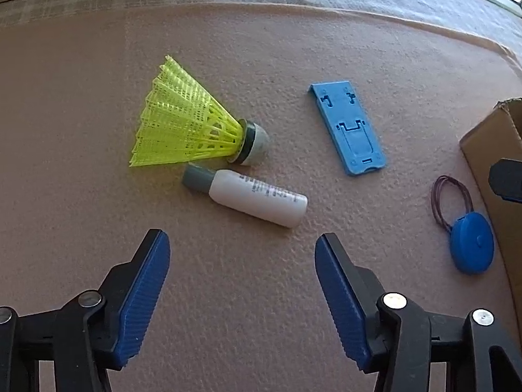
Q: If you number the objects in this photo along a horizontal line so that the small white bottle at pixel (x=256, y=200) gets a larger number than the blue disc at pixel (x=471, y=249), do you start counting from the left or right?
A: right
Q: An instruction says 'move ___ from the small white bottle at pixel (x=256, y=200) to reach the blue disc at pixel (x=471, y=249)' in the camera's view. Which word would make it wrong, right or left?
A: left
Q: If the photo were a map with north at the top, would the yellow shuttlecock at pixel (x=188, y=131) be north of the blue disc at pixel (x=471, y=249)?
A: yes
